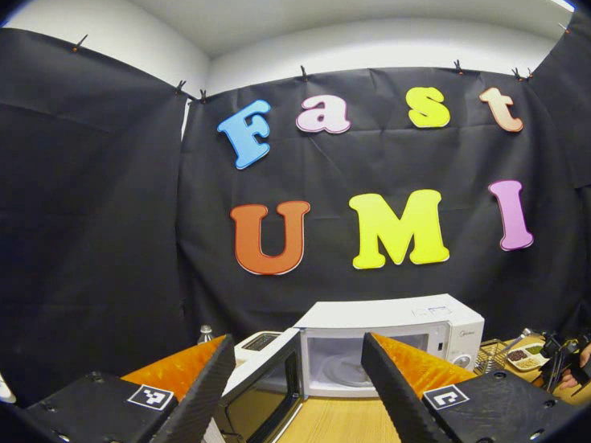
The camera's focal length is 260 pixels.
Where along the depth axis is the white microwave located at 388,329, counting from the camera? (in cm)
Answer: 42 cm
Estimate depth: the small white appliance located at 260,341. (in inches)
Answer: 23 in
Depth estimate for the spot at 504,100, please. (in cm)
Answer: 76 cm
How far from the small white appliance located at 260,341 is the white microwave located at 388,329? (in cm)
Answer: 32 cm
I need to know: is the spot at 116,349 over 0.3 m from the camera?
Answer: yes
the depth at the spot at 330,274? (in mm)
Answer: 838 mm
